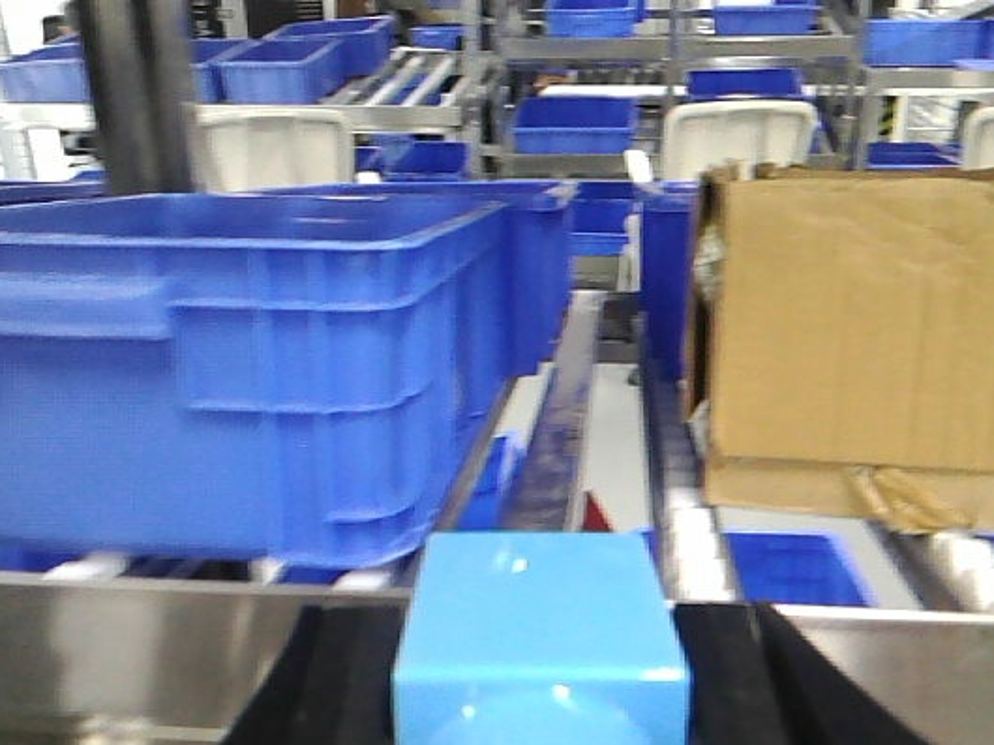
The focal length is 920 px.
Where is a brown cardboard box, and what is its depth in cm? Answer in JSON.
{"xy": [908, 338], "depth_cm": 48.8}
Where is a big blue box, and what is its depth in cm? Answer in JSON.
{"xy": [216, 376], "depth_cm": 44.9}
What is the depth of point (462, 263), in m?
0.569
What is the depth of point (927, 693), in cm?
39.7
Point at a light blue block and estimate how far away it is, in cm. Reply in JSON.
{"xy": [537, 665], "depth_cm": 9.4}
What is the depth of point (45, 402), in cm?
46.0
